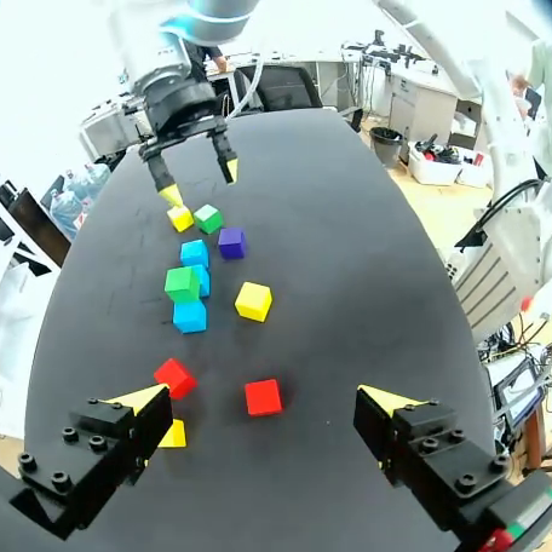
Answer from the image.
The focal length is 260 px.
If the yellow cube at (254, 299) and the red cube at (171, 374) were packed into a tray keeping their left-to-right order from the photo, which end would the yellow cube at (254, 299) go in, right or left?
right

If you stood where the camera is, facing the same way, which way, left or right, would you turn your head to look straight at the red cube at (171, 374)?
left

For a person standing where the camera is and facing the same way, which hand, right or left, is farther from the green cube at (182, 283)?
right

